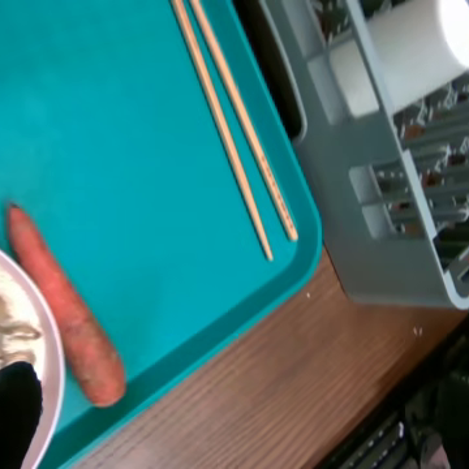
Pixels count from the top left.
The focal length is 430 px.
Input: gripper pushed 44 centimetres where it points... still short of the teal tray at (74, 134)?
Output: No
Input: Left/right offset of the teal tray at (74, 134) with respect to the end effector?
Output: Left by 105 millimetres
